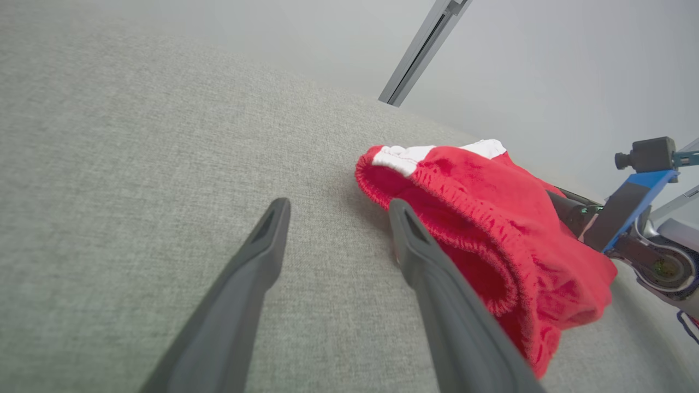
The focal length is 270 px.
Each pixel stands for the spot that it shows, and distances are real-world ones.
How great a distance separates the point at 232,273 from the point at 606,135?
1.154 m

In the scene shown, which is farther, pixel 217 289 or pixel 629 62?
pixel 629 62

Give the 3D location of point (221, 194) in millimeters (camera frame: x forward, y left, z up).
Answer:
(137, 65, -3)

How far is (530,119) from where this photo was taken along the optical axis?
748mm

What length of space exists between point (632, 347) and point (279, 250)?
0.981 ft

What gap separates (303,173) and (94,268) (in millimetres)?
108

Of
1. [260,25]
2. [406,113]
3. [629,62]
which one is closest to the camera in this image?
[406,113]

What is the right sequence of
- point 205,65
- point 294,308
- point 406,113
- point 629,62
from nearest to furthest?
point 294,308
point 205,65
point 406,113
point 629,62

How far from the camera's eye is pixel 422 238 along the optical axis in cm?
8.5

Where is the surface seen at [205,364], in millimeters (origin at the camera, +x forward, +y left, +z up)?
(54, 30, -36)

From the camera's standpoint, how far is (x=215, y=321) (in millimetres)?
61

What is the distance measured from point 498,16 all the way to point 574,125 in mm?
458

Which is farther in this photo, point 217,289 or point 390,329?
point 390,329

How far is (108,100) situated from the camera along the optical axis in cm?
14.7

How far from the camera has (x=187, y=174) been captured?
0.448 ft

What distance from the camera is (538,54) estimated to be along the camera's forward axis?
61.7 centimetres

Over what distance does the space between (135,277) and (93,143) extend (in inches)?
3.00

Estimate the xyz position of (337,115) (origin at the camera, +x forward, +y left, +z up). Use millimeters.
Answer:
(244, 10, 67)

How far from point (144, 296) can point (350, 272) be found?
0.088m

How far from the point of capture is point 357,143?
22.3 centimetres

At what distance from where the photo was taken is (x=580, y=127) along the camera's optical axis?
78.7cm

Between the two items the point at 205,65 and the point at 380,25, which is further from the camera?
the point at 380,25

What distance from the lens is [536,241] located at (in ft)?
0.443
